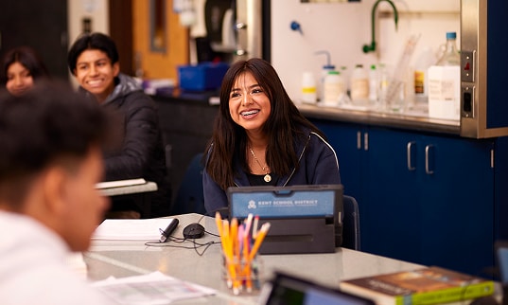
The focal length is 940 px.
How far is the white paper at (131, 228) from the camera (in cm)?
308.4
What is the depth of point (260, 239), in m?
2.414
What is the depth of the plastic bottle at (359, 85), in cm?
515.2
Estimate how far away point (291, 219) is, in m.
2.752
